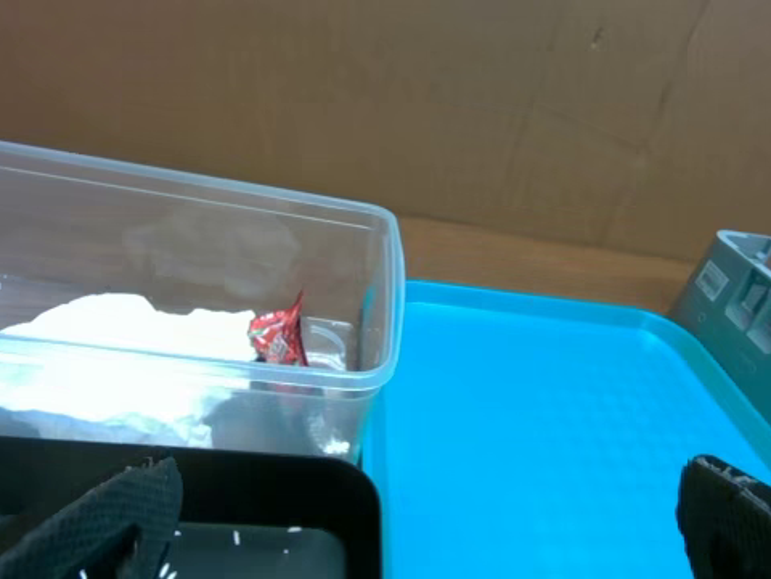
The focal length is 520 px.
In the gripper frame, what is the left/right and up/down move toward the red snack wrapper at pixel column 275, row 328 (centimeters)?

11 centimeters to the left, 11 centimeters down.

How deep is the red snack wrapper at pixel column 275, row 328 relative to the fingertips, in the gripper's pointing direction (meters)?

0.25 meters.

